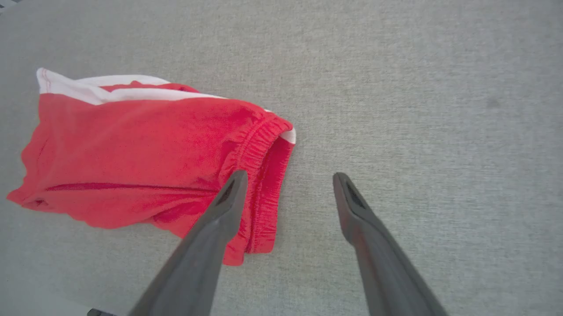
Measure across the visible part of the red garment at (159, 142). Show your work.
Real size ~ 12.9 cm
Endpoints: (138, 222), (175, 83)
Apparent size = sqrt((175 - 138)**2 + (222 - 83)**2) = 144 px
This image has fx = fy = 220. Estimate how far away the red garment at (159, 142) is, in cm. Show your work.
Distance = focal length * real size / apparent size = 220 * 12.9 / 144 = 19.7 cm
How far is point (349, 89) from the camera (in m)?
0.168
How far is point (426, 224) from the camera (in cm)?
14.4
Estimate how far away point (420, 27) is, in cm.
16.5
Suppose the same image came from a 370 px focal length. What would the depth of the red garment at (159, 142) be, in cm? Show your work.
Distance = focal length * real size / apparent size = 370 * 12.9 / 144 = 33.1 cm
